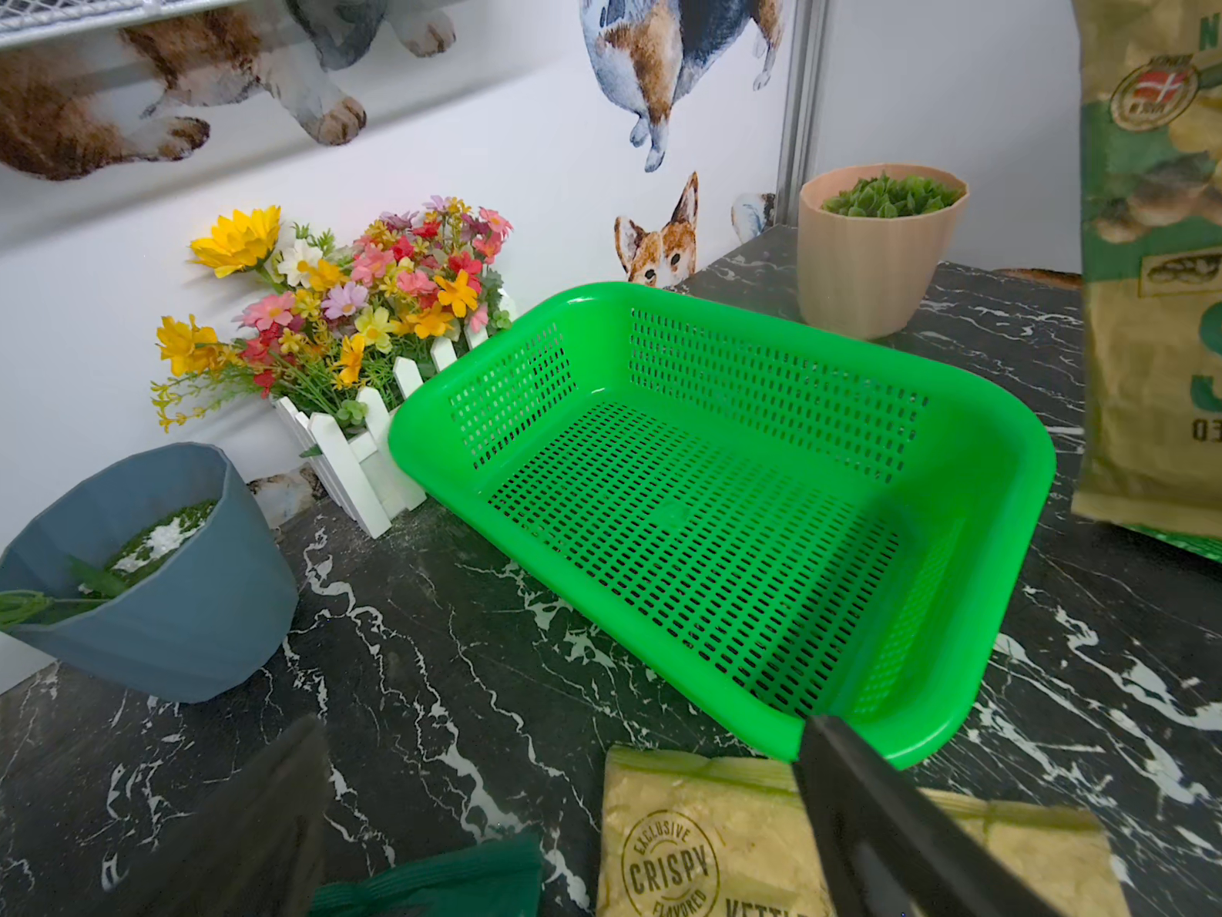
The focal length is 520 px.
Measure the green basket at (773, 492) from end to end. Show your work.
Real size ~ 37.3 cm
Opposite edges: (407, 400), (1003, 612)
Size in the image = sqrt((1003 - 407)**2 + (612 - 400)**2) = 633 px
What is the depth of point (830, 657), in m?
0.32
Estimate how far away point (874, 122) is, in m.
0.67
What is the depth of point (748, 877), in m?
0.24
